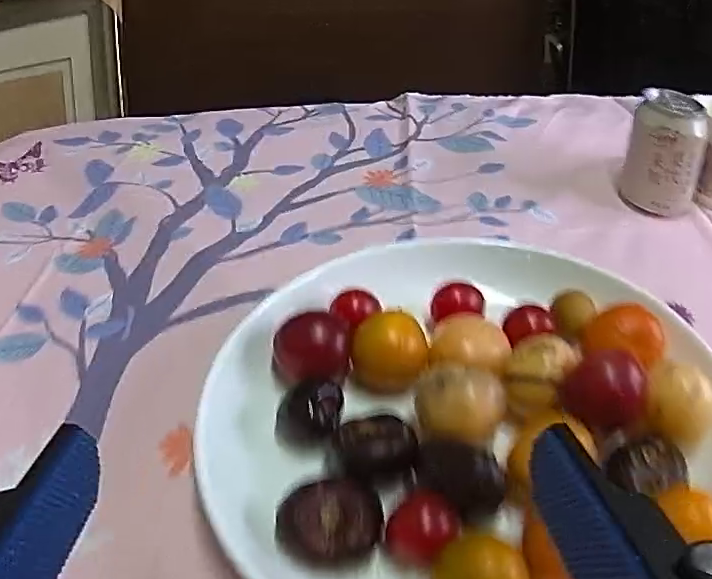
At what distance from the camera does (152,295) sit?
0.375 metres

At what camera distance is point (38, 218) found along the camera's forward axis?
455mm

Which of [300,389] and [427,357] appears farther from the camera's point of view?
[427,357]

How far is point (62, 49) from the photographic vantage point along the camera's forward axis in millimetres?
1017

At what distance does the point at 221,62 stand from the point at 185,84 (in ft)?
0.271

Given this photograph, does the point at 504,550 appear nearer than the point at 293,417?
Yes

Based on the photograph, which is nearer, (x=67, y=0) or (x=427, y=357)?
(x=427, y=357)

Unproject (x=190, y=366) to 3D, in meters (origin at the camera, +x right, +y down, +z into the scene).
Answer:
(-0.090, 0.042, 0.326)

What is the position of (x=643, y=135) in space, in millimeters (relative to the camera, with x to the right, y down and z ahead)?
(226, -118, 433)

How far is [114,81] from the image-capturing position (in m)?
1.046

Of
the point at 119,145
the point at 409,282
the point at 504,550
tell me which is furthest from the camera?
the point at 119,145

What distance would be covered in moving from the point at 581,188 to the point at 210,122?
1.171 ft

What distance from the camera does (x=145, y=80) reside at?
42.93 inches

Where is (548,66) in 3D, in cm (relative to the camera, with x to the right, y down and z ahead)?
(39.1, -44.1, 113.4)

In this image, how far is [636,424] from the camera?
0.256 m

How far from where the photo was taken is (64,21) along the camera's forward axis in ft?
3.275

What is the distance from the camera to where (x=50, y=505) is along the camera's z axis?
90 mm

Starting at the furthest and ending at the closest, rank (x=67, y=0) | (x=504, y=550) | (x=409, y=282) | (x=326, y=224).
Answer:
(x=67, y=0), (x=326, y=224), (x=409, y=282), (x=504, y=550)

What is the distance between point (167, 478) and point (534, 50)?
1106 mm

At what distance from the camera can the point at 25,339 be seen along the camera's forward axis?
0.340m

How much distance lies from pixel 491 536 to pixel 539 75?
1.118m

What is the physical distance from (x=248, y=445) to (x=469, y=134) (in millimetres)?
390

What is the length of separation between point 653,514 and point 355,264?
0.894 feet
